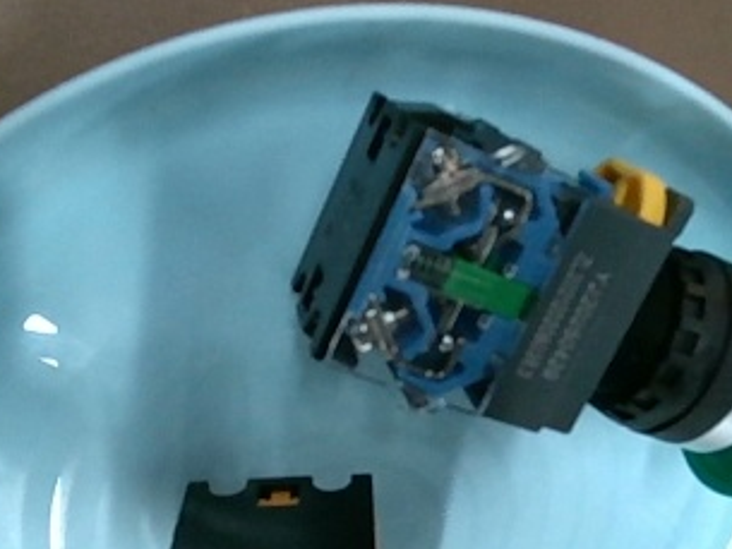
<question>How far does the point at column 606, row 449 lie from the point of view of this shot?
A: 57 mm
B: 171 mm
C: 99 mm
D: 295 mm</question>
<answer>B</answer>
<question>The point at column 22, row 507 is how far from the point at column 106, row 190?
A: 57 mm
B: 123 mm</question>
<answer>A</answer>
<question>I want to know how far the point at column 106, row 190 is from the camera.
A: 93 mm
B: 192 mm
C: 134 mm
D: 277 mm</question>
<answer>C</answer>
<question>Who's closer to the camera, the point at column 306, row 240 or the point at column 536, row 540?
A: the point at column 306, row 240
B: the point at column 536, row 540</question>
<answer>A</answer>
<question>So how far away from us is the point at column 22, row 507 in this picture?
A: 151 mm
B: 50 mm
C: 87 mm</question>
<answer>A</answer>
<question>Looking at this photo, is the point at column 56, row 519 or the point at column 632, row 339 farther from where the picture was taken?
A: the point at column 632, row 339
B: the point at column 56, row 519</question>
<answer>B</answer>
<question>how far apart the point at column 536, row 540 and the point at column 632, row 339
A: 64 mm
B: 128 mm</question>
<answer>A</answer>
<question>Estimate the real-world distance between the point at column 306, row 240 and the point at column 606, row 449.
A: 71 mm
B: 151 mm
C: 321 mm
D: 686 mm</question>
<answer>A</answer>
